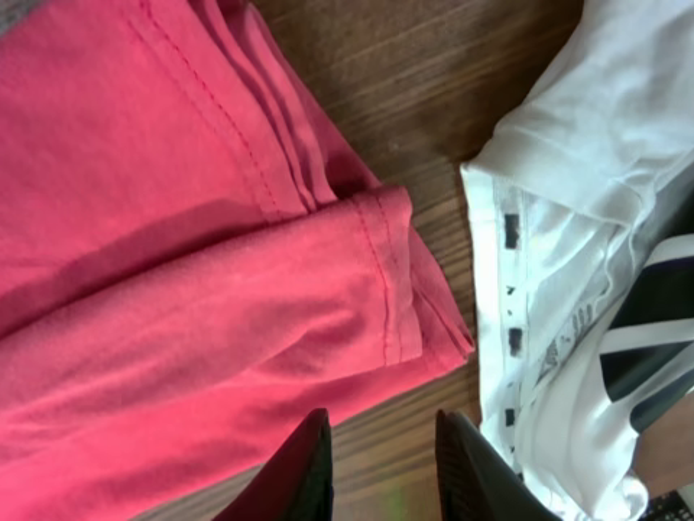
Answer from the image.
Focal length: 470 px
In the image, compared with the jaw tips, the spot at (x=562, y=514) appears lower.
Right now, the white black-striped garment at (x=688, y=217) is 0.143 meters from the gripper tips.
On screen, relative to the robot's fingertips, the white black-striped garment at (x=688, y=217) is higher.
